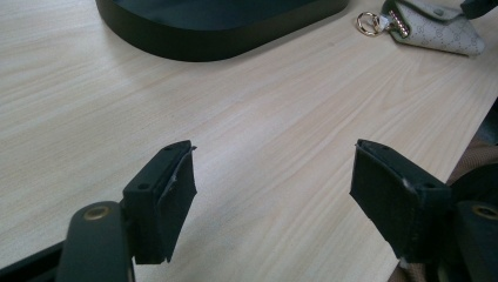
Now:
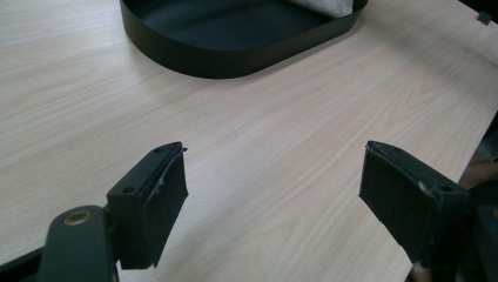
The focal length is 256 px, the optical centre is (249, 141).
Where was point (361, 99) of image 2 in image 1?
[353, 82]
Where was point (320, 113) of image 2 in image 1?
[308, 97]
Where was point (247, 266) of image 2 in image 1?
[223, 259]
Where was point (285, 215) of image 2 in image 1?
[267, 206]
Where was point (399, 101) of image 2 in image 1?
[395, 84]
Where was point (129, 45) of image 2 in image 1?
[102, 26]
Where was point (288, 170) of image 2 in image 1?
[271, 158]
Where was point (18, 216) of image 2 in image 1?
out of view
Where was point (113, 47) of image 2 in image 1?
[84, 29]
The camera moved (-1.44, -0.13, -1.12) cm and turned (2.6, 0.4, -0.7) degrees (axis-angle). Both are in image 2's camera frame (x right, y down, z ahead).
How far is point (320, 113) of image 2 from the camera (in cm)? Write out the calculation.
In image 1: (308, 97)
Lens distortion: small
Corrected for the turn = (308, 97) rotated by (-2.6, -0.4, 0.7) degrees = (306, 110)
Parallax in x = 306 - 320 = -14 px
Pixels from centre = 306 - 249 = 57 px
Depth = (focal length * move right - pixels from centre * move ahead) / parallax = (256 * (-1.44) - 57 * (-1.12)) / (-14) = (-368.64 - (-63.84)) / (-14) = -304.8 / (-14) = 21.8 cm
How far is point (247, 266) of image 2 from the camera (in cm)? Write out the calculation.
In image 1: (223, 259)
Lens distortion: small
Corrected for the turn = (223, 259) rotated by (-2.6, -0.4, 0.7) degrees = (219, 273)
Parallax in x = 219 - 247 = -28 px
Pixels from centre = 219 - 249 = -30 px
Depth = (focal length * move right - pixels from centre * move ahead) / parallax = (256 * (-1.44) - (-30) * (-1.12)) / (-28) = (-368.64 - 33.6) / (-28) = -402.24 / (-28) = 14.4 cm
